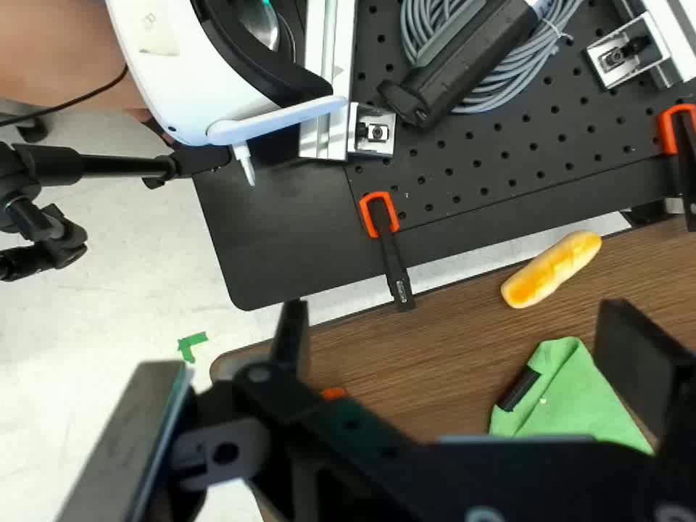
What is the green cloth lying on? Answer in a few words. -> The brown wooden table
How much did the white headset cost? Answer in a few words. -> Can't tell from the photo
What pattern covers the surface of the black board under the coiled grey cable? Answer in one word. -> Holes
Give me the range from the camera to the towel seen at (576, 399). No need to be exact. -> roughly 0.50 m
